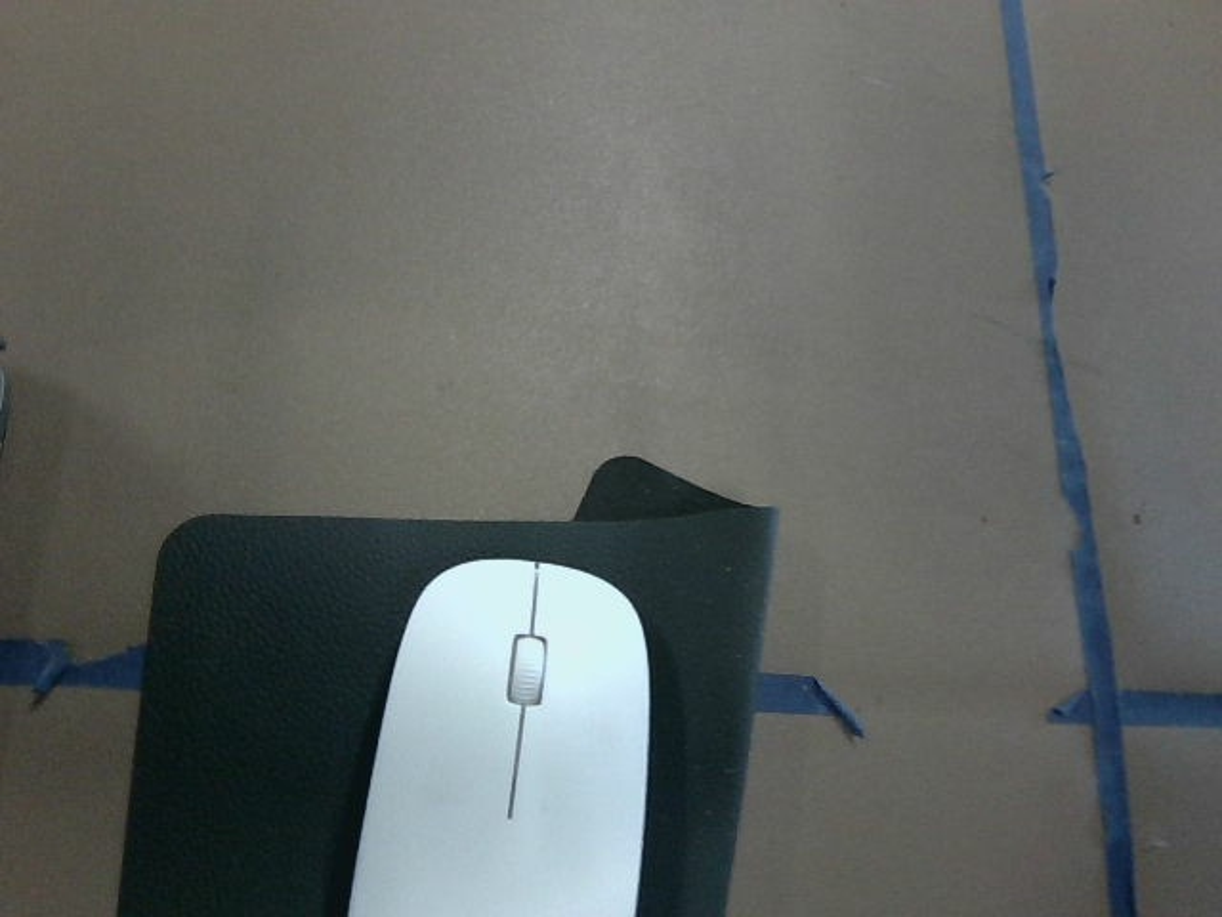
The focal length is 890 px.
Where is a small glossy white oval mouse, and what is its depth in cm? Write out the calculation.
Pixel: (510, 765)
Endpoints: (381, 734), (646, 751)
Apparent size = sqrt((646 - 381)**2 + (751 - 734)**2) = 266 px
Actual size ~ 5.6 cm
Depth = focal length * actual size / apparent size = 890 * 5.6 / 266 = 18.7 cm
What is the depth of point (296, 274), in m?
0.235
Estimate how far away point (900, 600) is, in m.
0.249
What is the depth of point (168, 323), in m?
0.223
